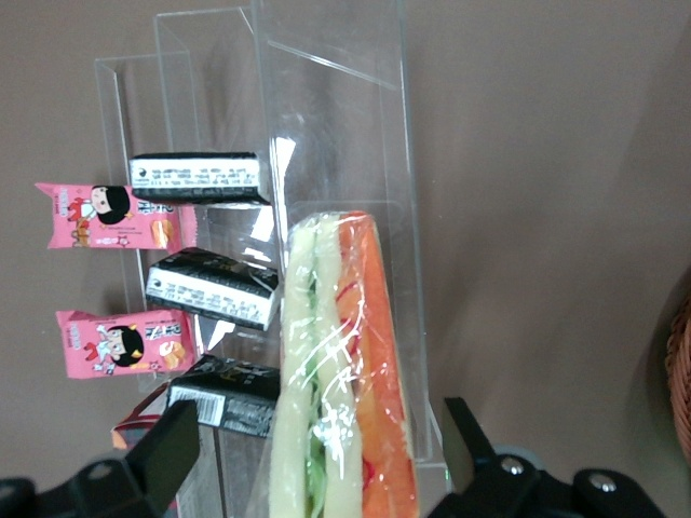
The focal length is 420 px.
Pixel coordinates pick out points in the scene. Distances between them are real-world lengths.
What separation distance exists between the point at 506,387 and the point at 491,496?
1.090ft

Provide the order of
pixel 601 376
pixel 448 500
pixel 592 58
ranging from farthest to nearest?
pixel 601 376
pixel 592 58
pixel 448 500

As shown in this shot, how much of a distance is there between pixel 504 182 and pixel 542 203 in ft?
0.126

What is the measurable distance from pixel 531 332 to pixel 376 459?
282 mm

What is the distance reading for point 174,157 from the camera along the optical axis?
23.4 centimetres

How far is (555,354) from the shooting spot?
38.1cm

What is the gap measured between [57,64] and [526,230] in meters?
0.446

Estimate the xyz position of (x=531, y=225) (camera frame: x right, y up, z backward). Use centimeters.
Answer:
(16.1, 3.1, -36.9)

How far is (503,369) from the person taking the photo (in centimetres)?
38.4

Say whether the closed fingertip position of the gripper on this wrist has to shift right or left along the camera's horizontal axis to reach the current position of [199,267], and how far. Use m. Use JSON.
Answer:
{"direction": "left", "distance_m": 0.080}

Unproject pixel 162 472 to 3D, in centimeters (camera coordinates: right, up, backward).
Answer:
(-5.1, -5.8, -11.2)

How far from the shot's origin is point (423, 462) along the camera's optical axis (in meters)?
0.341

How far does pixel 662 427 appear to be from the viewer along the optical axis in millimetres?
383

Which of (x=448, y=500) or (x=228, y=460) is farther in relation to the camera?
(x=228, y=460)

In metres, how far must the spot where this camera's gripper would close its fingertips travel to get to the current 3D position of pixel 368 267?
0.066

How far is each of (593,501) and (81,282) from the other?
435mm

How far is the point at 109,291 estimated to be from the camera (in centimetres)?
39.2

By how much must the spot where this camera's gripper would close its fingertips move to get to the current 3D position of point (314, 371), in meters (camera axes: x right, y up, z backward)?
(-0.004, 0.009, -0.010)

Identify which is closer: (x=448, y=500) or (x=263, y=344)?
(x=448, y=500)

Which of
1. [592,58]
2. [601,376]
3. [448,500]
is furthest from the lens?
[601,376]

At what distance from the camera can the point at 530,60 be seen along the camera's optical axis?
35.4cm

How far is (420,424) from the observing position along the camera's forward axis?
0.361m

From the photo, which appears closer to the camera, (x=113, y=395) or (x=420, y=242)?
(x=420, y=242)

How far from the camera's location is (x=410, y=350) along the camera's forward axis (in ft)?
1.268

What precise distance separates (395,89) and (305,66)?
82mm

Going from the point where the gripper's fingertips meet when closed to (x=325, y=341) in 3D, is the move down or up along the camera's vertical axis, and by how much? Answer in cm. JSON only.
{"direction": "up", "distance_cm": 2.0}

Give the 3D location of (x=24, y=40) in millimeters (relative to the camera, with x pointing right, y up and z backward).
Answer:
(-292, 197, -370)
